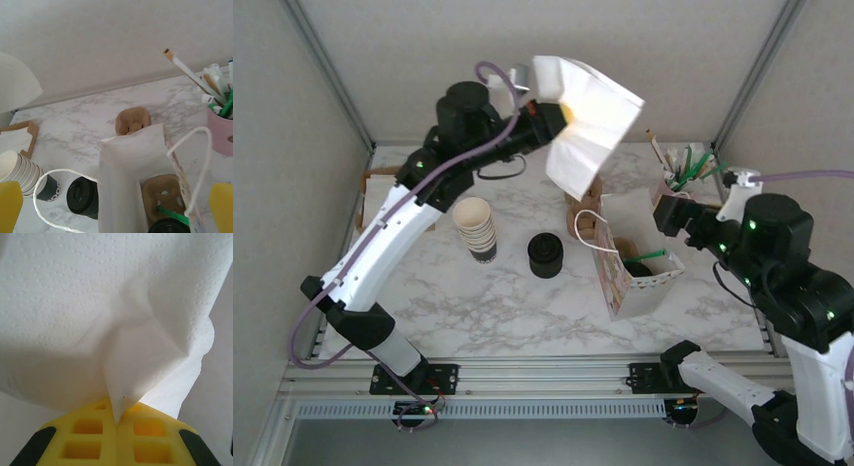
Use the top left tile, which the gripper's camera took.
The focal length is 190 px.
Give the lateral move that would center the gripper on the paper bag seen at (x=124, y=164). Measure in m. Reply in plain English. Just about 0.017 meters to the right.
how far ahead along the gripper direction is the paper bag seen at (x=124, y=164)
Measure in m. Reply in plain English. The paper bag seen at (x=124, y=164): 0.252 meters.
